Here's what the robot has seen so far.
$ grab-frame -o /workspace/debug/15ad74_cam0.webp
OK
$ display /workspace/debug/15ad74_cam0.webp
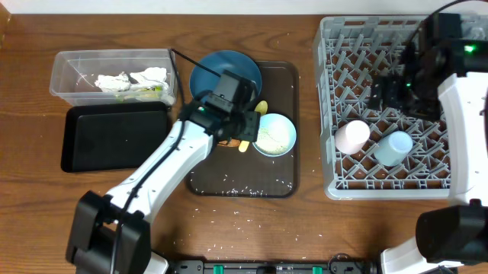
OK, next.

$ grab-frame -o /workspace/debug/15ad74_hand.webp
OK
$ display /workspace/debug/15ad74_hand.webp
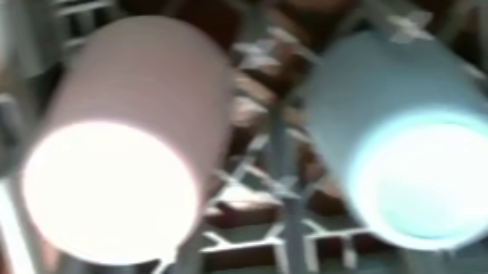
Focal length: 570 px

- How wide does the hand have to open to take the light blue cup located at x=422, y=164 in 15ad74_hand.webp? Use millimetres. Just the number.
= 60
